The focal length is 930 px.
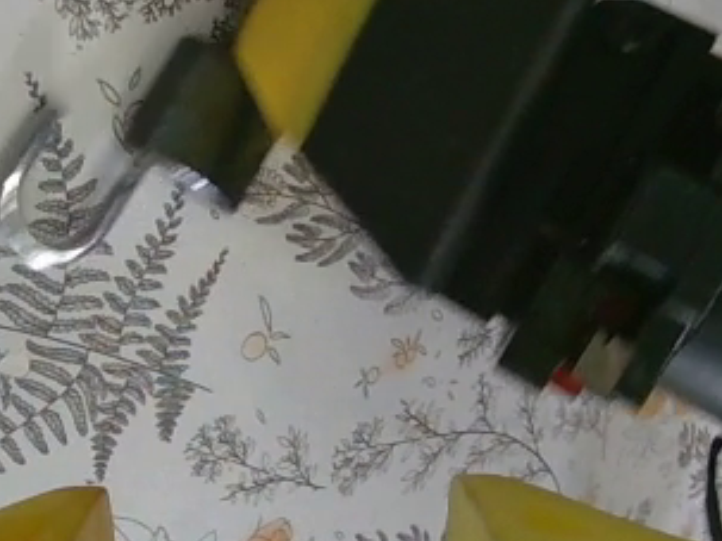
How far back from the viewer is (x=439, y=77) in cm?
16.2

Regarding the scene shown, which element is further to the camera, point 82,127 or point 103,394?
point 103,394

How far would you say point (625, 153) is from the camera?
0.160 meters

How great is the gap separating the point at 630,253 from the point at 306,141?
6.1 centimetres

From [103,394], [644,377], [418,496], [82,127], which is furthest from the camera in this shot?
[418,496]

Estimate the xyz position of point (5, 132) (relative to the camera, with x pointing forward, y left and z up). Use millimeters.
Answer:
(173, 69, 27)

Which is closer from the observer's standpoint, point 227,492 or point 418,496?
point 227,492

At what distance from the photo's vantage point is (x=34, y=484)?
8.03 inches

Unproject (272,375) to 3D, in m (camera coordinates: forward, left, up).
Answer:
(0.250, 0.024, -0.028)

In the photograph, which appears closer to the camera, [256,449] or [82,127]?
[82,127]

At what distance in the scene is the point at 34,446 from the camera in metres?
0.201

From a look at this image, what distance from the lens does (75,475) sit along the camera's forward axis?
212 millimetres

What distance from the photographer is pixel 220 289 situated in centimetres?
22.7

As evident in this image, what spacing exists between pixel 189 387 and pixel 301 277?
4.2cm

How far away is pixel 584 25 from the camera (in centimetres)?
15.7

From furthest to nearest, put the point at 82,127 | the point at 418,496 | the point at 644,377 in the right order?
the point at 418,496 > the point at 82,127 > the point at 644,377

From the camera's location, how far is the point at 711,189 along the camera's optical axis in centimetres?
14.4

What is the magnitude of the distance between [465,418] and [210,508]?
111 millimetres

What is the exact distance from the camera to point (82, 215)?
0.192 metres

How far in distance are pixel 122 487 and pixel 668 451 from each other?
32.8 cm

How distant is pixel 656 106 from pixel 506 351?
48 mm

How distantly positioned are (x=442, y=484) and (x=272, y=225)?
13.8 centimetres

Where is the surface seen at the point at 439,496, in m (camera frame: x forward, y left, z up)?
(0.332, -0.026, -0.077)
